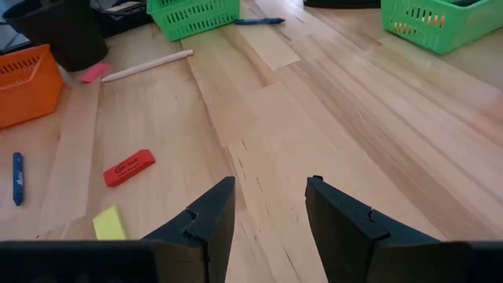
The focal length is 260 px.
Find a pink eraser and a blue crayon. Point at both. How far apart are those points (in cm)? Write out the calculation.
Pink eraser: pixel (97, 70), depth ≈ 41.7 cm
Blue crayon: pixel (18, 178), depth ≈ 27.5 cm
Offset across the image ≈ 15.7 cm
Depth offset = 41.7 - 27.5 = 14.2 cm
Straight-line distance = sqrt(offset across the image^2 + depth offset^2) = sqrt(15.7^2 + 14.2^2) = 21.2 cm
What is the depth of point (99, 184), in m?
0.252
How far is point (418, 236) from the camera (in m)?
0.061
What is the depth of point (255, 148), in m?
0.244
